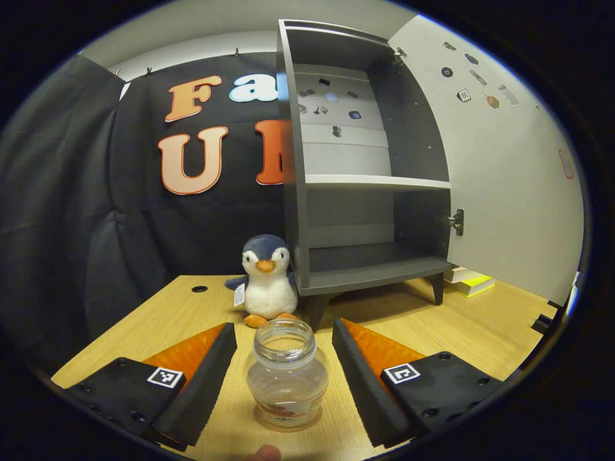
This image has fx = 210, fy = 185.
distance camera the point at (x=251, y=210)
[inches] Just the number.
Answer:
30.6
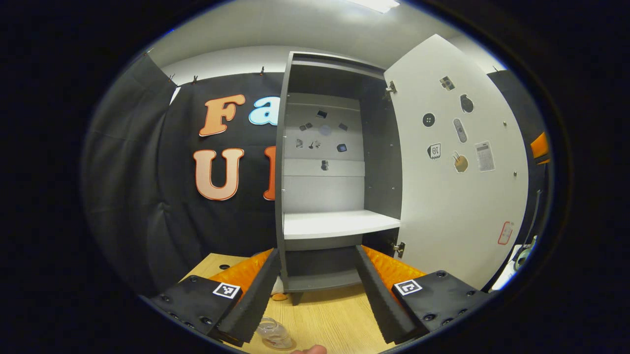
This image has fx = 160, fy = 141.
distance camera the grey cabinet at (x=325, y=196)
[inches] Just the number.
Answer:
26.0
